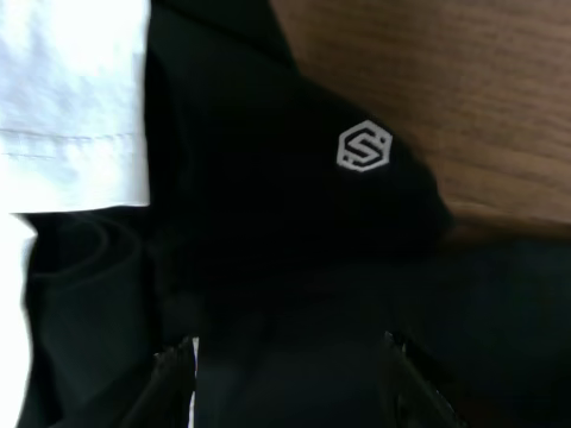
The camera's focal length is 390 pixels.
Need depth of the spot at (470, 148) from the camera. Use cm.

Maybe 14.4 centimetres.

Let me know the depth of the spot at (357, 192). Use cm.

Approximately 13.3 centimetres.

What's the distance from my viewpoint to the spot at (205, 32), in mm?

About 130 millimetres.

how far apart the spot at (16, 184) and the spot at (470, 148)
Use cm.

Just about 14.6 centimetres.

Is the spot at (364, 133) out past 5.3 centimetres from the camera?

Yes.

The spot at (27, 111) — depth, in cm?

I'd estimate 10.0 centimetres.

